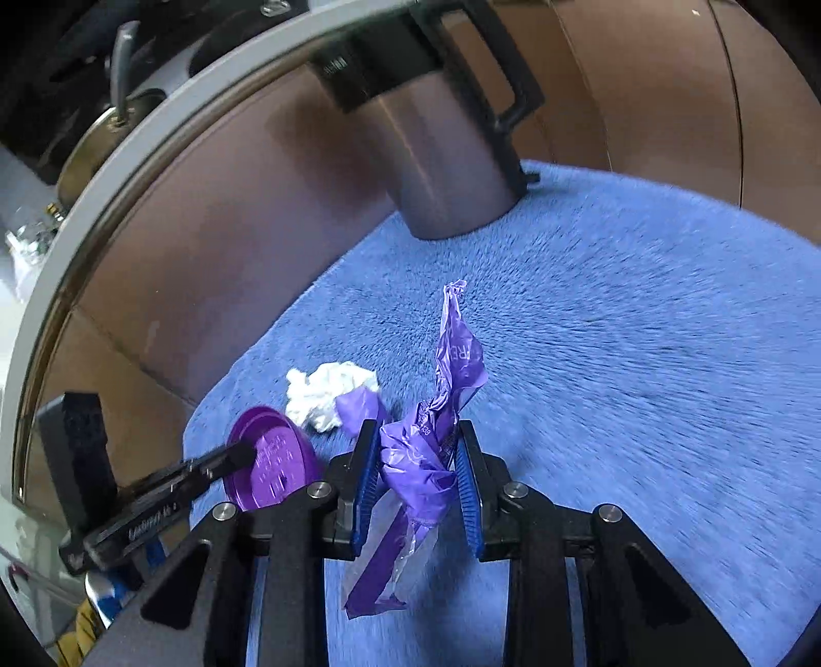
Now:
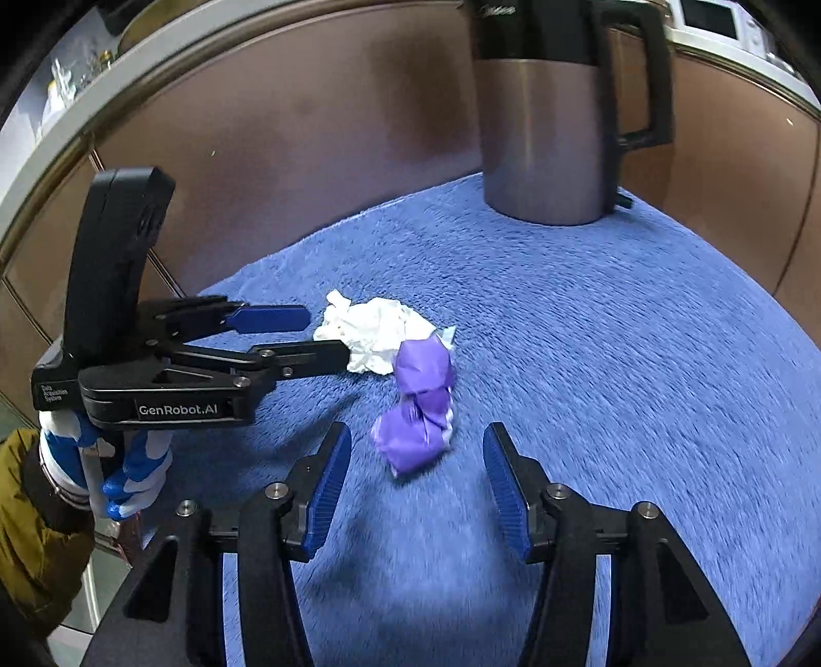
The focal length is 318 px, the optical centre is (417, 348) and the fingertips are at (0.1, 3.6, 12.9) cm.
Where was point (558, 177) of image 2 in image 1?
[458, 186]
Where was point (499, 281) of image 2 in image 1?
[425, 309]
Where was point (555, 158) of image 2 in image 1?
[448, 169]
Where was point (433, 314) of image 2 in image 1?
[377, 360]
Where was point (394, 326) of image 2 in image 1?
[341, 383]
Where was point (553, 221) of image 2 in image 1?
[471, 228]
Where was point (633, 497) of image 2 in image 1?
[578, 474]
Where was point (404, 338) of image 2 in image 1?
[340, 394]
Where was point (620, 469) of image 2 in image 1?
[559, 449]
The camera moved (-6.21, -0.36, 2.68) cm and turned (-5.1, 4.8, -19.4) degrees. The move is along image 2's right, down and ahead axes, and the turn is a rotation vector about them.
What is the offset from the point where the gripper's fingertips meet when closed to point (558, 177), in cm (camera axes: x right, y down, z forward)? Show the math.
Same point in image 1: (458, 186)
Lens distortion: too large to triangulate
Depth ≈ 23.9 cm
Right of the camera ≈ 12.9 cm
Down from the camera ≈ -15.6 cm
Offset = (right, down, depth) − fingertips = (12.9, -15.6, 23.9) − (0.1, 3.6, 12.9) = (12.8, -19.2, 11.0) cm
Between the fingers? no
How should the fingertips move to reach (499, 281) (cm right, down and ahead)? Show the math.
Same point in image 1: (425, 309)
Lens distortion: small
Corrected for the turn = (425, 309) rotated by (5.1, -4.8, 19.4) degrees = (416, 281)
Parallax in x = 416 − 499 = -83 px
Pixels from centre = 416 − 417 = -1 px
Depth = (focal length × move right − pixels from centre × move ahead) / parallax = (318 × (-6.21) − (-1) × 2.68) / (-83) = (-1974.78 − (-2.68)) / (-83) = -1972.1 / (-83) = 23.8 cm
Right of the camera ≈ 6.3 cm
Down from the camera ≈ -5.2 cm
Offset = (right, down, depth) − fingertips = (6.3, -5.2, 23.8) − (0.1, 3.6, 12.9) = (6.2, -8.8, 10.9) cm
Between the fingers? no
